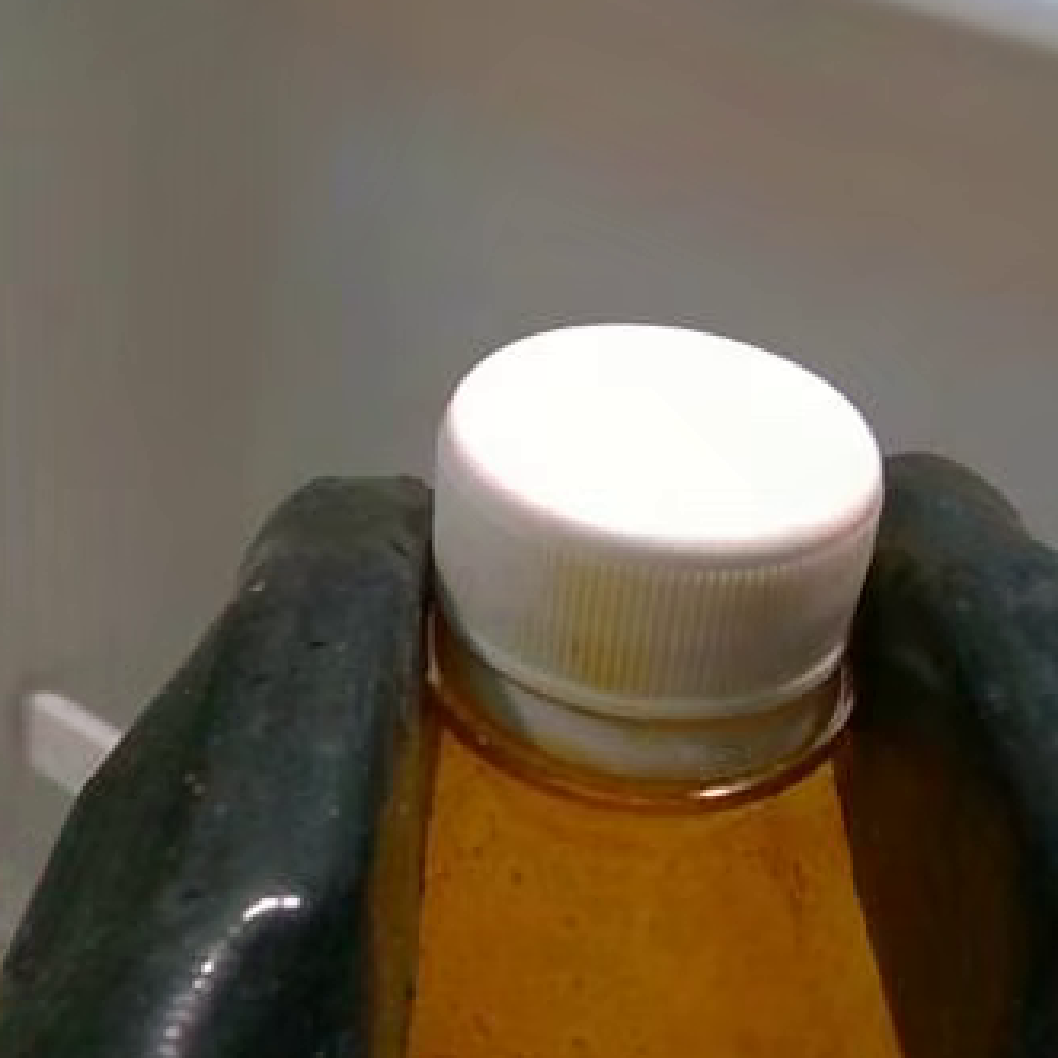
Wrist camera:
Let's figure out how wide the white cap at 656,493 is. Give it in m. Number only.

0.026

